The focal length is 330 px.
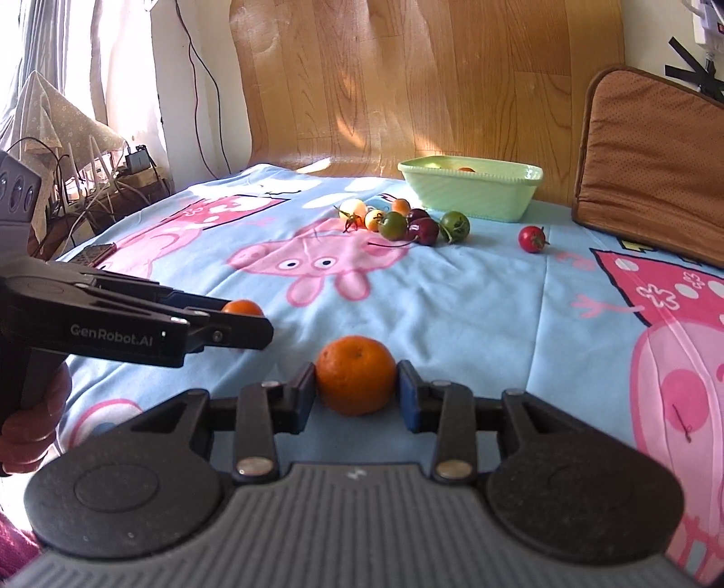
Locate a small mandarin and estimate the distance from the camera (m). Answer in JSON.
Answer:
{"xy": [356, 375], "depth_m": 0.130}

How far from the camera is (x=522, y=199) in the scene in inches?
12.77

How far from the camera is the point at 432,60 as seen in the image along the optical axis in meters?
0.435

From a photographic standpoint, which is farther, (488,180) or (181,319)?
(488,180)

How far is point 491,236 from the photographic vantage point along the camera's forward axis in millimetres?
306

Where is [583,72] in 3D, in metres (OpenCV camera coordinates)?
(0.330, -0.313, 0.322)

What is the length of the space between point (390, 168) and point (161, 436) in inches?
23.27

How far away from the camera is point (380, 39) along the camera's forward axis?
460mm

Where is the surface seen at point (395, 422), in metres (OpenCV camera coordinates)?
(0.019, 0.058, 0.141)

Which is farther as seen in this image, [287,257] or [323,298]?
[287,257]

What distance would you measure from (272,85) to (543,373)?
0.734 metres

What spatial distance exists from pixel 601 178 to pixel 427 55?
33.1 centimetres

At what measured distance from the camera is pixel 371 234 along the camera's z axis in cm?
33.2

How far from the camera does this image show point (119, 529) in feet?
0.108

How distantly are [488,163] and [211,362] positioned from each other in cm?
46.2

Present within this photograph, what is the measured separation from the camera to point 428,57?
436 millimetres

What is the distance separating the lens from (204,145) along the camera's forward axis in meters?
0.773

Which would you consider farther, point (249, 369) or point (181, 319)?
point (249, 369)
